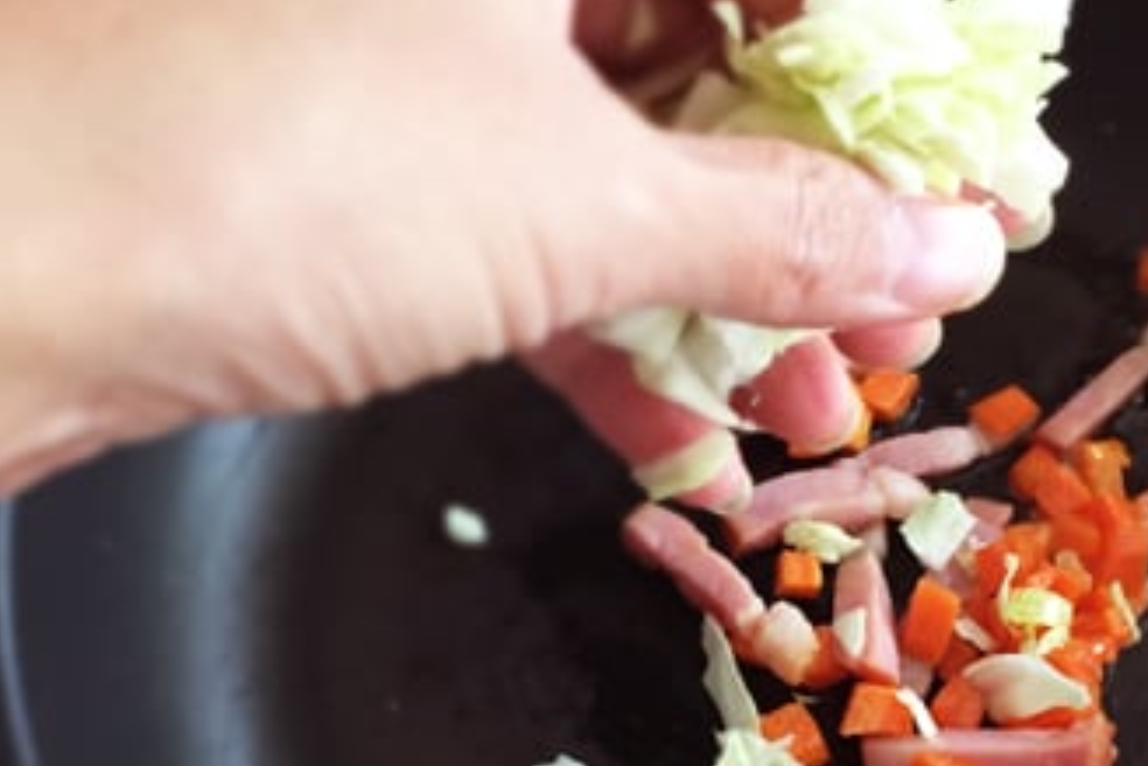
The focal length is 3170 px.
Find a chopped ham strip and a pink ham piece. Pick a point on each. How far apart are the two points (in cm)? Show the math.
Chopped ham strip: pixel (1118, 379), depth ≈ 51.1 cm
Pink ham piece: pixel (1002, 757), depth ≈ 48.5 cm
Offset in the image plane ≈ 6.4 cm
Depth offset = 51.1 - 48.5 = 2.6 cm
Straight-line distance = sqrt(offset in the image plane^2 + depth offset^2) = sqrt(6.4^2 + 2.6^2) = 6.9 cm
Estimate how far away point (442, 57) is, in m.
0.392
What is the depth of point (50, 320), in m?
0.383
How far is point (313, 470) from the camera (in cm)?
53.3
